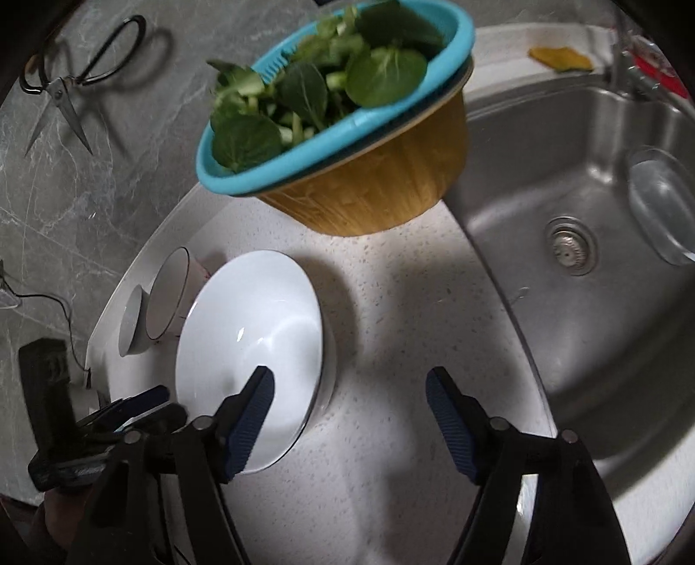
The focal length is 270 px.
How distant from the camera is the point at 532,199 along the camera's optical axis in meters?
0.38

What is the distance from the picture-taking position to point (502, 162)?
327mm

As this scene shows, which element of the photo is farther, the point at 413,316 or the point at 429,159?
the point at 413,316

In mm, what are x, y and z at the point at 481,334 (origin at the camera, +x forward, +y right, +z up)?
(165, 93, -25)

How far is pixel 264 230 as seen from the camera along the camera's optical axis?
0.32 metres

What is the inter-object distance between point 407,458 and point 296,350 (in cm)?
12.8

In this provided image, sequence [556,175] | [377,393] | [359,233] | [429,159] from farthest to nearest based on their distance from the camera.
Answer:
[556,175] > [359,233] > [377,393] > [429,159]

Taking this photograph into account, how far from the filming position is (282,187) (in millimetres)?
136

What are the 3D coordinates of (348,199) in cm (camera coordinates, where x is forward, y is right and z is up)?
(17.0, 0.1, 6.7)

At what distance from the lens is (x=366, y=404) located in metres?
0.19

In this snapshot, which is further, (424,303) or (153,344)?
(153,344)

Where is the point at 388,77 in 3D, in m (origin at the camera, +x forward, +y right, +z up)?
(0.086, 0.019, 0.099)

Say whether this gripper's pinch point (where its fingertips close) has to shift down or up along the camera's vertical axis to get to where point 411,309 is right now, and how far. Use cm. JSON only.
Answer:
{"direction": "up", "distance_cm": 2.8}

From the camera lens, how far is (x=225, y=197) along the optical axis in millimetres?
393

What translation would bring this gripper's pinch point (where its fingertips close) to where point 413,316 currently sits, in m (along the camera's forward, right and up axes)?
(0.064, 0.049, 0.023)

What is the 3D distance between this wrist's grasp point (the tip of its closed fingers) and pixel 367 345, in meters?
0.07

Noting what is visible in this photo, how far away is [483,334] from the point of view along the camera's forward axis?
165 millimetres

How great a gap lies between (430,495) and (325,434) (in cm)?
9.5

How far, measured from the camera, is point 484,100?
0.25 metres

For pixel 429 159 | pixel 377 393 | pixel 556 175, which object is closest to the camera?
pixel 429 159

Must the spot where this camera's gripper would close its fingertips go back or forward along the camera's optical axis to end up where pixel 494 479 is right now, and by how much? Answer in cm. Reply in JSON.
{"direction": "back", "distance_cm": 8.1}

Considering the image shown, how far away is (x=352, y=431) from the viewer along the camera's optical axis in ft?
0.60

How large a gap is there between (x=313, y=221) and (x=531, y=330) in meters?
0.35

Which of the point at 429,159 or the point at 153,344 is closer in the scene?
the point at 429,159

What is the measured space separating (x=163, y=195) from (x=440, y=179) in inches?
17.37

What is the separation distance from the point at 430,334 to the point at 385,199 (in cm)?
10.1

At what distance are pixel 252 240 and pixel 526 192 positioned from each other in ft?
1.54
